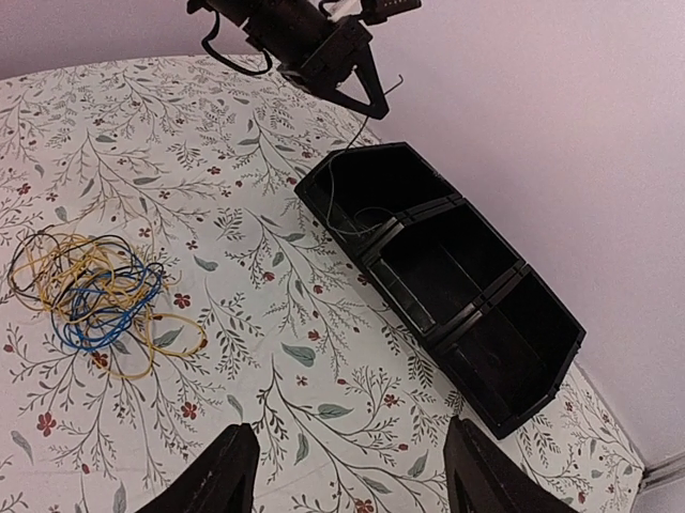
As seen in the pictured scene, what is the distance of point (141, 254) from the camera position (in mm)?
327

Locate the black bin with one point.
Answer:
(514, 401)

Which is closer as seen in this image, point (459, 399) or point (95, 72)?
point (459, 399)

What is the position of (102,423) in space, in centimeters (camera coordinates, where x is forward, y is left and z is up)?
(21.8, 18.7, -13.1)

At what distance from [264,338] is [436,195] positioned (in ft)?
0.980

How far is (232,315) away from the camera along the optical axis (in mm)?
326

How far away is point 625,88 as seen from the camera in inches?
13.28

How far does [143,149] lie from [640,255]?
0.681 meters

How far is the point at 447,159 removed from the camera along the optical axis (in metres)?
0.590

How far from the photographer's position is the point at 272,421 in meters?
0.276

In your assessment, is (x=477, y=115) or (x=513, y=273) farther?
(x=477, y=115)

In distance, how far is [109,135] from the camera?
41.6cm

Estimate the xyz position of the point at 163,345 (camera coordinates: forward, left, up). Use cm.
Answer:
(28.1, 15.5, -7.9)

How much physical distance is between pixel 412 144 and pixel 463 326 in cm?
40.5

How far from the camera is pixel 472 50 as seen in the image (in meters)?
0.490

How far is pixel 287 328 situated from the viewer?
33.8 centimetres

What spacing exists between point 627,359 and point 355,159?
1.622 feet
